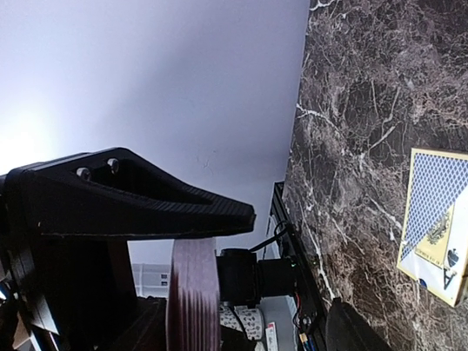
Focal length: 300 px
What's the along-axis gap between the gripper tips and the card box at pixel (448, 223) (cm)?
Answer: About 5.8 centimetres.
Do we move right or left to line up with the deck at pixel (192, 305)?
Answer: Left for the deck at pixel (192, 305).
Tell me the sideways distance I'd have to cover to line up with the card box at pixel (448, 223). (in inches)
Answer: 4.7 inches to the right, more or less.
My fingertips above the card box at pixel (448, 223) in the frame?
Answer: No.
